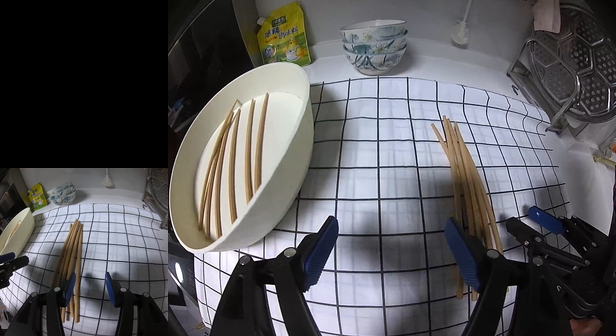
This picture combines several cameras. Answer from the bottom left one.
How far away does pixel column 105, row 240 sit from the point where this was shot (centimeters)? 18.2 cm
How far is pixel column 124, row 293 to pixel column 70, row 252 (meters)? 0.142 m
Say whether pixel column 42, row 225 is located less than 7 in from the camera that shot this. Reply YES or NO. NO
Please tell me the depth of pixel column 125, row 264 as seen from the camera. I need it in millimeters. 144 mm
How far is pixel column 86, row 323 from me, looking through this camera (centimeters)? 10.3 cm
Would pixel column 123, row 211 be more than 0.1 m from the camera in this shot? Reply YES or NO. YES
